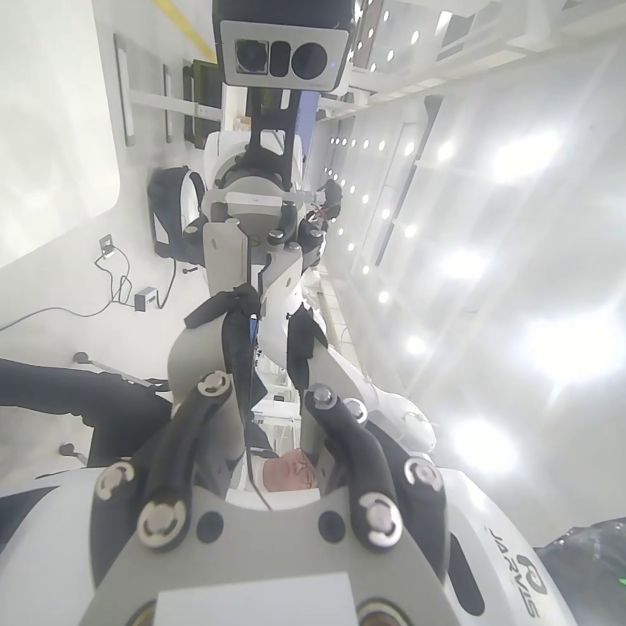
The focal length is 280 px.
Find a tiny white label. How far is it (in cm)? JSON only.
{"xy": [303, 619], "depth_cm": 4.7}
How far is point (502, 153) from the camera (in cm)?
401.1
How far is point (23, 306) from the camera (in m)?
1.146
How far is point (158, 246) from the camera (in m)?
2.306
